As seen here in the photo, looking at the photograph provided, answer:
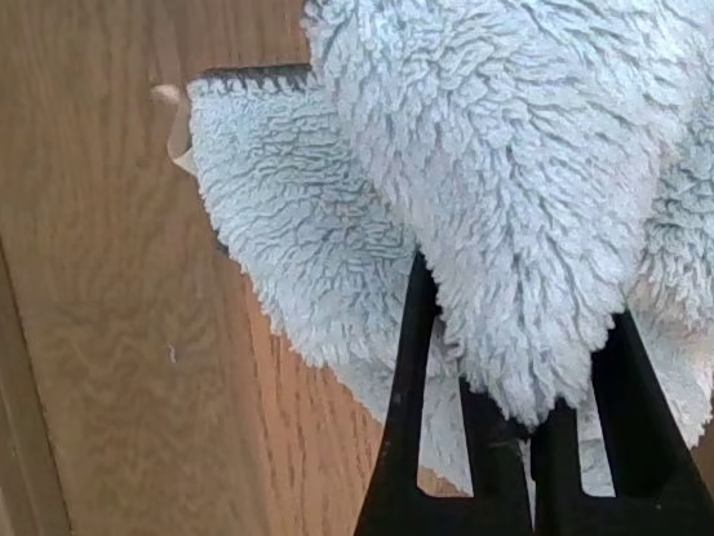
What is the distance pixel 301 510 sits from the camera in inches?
23.02

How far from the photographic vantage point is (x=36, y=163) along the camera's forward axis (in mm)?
491

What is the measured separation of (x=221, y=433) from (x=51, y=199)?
0.600ft

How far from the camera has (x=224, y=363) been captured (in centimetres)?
53.8

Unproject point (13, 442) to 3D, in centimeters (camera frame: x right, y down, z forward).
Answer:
(-21.4, 11.0, 54.7)

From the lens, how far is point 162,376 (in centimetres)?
54.7

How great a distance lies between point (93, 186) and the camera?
49.4 cm

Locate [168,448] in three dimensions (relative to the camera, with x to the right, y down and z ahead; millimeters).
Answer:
(-124, 121, 573)

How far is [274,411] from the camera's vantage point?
55.1 centimetres

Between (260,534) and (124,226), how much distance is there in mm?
240

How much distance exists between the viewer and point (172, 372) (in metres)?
0.546

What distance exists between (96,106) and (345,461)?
0.272m

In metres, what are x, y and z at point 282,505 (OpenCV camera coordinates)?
(-0.050, 0.164, 0.584)

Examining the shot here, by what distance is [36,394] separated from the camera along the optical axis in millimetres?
563

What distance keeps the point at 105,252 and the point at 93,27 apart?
0.131 meters

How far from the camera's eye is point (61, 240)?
51.2cm
